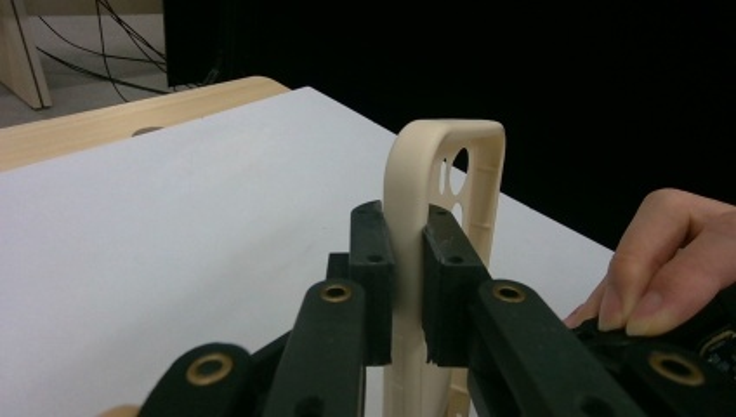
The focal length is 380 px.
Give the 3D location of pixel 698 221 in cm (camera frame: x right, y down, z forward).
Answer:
(10.9, 0.4, 12.3)

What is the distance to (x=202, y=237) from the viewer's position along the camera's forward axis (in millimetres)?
309

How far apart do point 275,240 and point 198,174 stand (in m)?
0.11

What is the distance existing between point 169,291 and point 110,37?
2.16 meters

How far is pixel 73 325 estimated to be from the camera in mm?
230

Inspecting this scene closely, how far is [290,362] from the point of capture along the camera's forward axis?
0.06 metres

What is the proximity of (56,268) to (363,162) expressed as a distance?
0.31 m

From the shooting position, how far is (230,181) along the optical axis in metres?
0.37

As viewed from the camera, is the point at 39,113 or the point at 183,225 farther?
the point at 39,113

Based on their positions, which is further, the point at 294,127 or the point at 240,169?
the point at 294,127

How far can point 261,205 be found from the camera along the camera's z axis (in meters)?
0.36

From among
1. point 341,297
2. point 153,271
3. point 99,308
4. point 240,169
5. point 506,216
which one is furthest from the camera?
point 506,216

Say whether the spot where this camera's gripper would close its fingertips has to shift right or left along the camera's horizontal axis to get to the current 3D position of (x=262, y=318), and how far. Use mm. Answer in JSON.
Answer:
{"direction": "left", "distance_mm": 85}

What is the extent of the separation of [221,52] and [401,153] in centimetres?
145.3

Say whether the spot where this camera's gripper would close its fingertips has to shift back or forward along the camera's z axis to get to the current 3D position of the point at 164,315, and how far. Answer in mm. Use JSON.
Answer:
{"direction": "forward", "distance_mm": 137}

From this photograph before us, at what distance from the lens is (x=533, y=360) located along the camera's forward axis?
5.5cm

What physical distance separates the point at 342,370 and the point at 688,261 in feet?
0.39

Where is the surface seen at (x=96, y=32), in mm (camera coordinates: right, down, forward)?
(-1365, -889, 1879)

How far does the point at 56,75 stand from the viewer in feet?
5.07

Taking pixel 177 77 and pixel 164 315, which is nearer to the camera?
pixel 164 315

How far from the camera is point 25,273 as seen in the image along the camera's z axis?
24.7 centimetres

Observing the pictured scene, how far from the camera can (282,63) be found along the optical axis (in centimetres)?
128.2

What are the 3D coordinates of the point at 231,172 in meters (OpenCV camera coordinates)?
(-0.138, -0.036, 0.381)

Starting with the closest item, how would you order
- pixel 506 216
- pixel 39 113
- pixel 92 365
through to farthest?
1. pixel 92 365
2. pixel 506 216
3. pixel 39 113

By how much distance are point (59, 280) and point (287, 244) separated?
0.16 meters

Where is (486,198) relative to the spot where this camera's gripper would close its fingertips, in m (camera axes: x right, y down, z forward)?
(0.047, -0.012, 0.065)

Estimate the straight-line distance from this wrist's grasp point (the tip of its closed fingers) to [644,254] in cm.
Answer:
8.1
